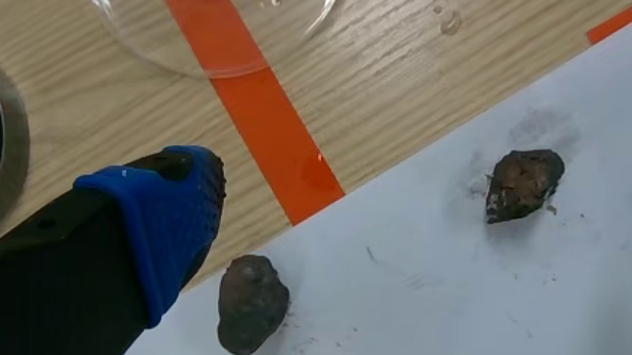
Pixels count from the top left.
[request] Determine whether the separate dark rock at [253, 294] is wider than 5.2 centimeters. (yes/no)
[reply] No.
